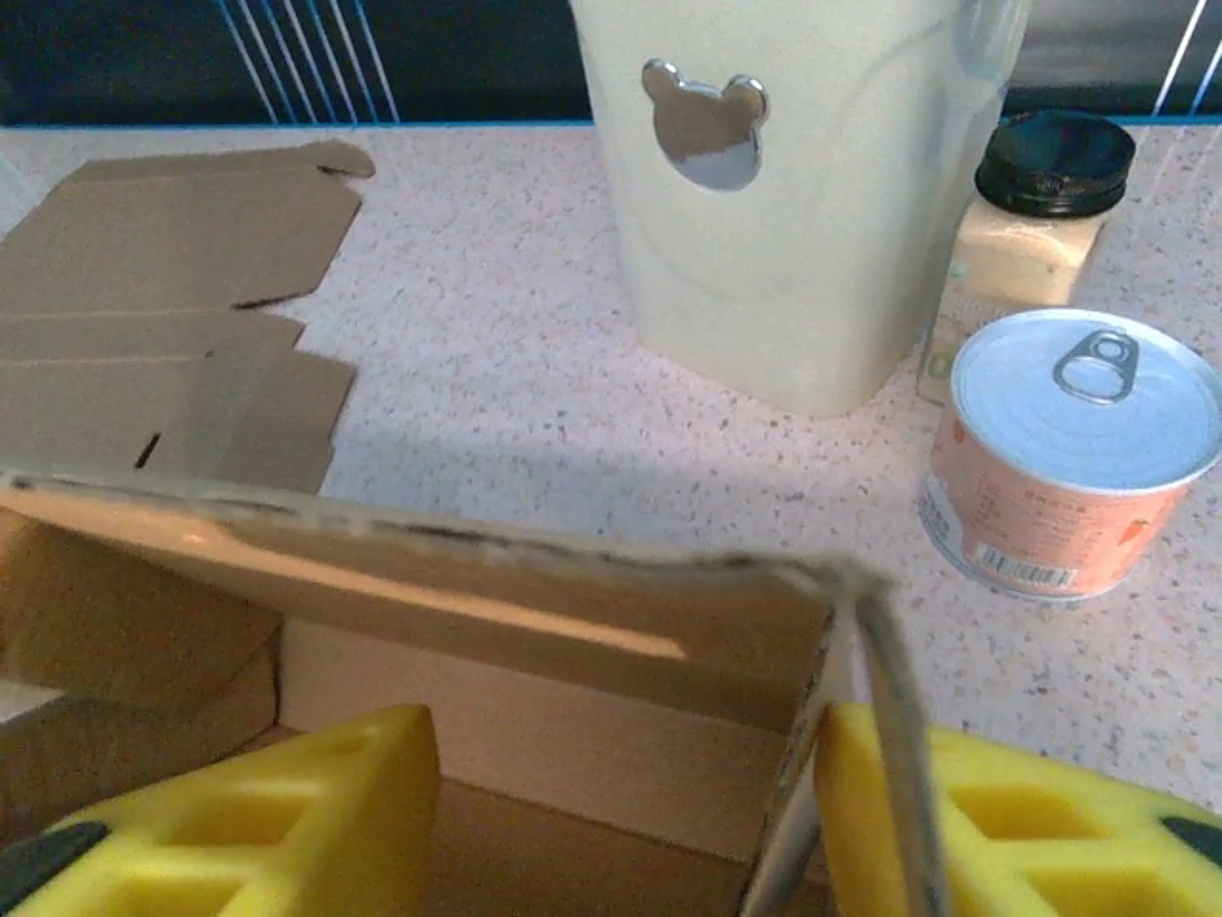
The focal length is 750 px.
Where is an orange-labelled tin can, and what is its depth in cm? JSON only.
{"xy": [1070, 461], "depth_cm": 21.0}
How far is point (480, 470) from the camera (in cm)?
31.8
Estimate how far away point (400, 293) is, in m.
0.407
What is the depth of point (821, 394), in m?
0.300
